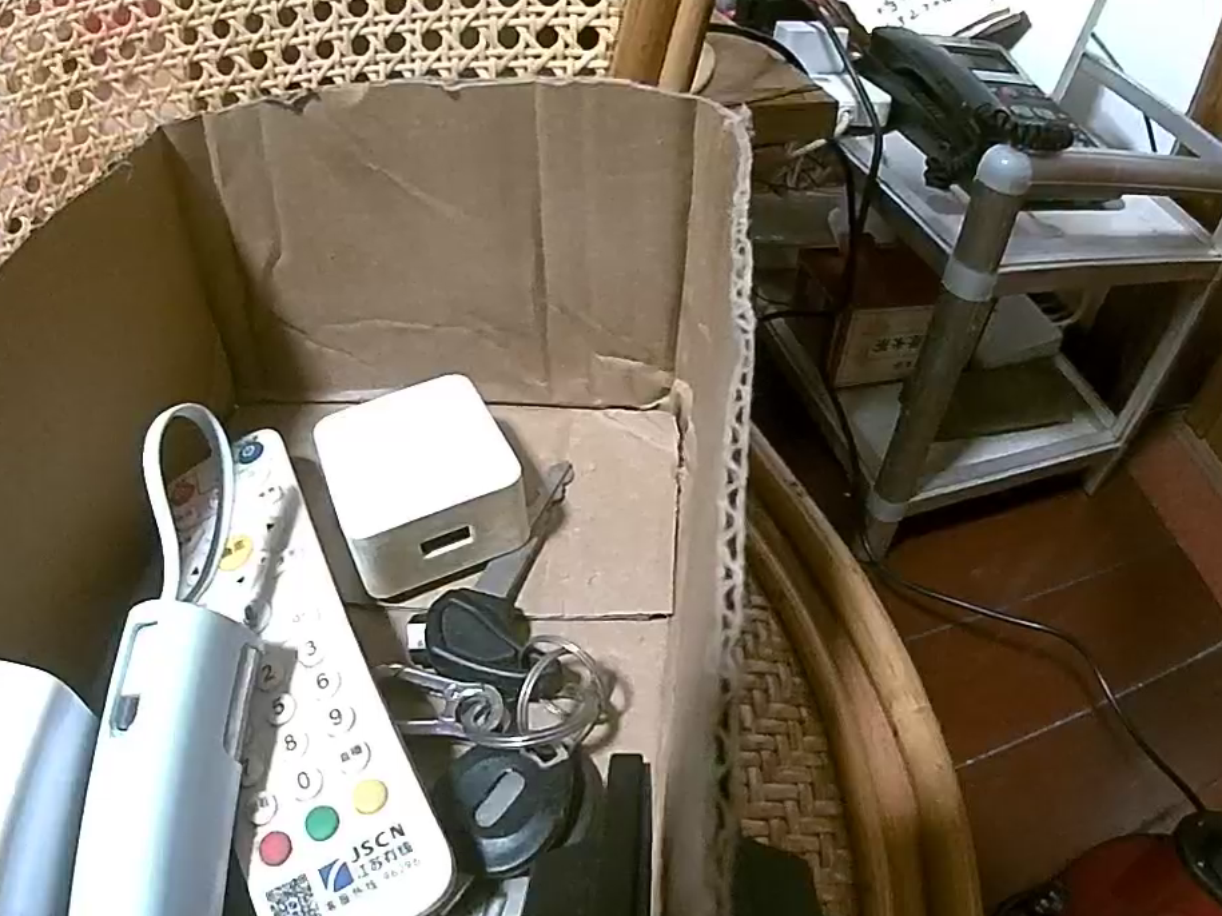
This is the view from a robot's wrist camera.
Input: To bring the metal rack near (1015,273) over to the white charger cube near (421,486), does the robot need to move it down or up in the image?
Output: Down.
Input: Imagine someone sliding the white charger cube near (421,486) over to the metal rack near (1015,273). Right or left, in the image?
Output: Right.
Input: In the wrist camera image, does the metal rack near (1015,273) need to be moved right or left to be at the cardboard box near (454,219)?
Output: Left.
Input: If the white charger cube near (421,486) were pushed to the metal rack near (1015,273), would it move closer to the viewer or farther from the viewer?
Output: Farther.
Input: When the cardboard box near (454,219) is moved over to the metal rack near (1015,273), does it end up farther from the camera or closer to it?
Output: Farther.
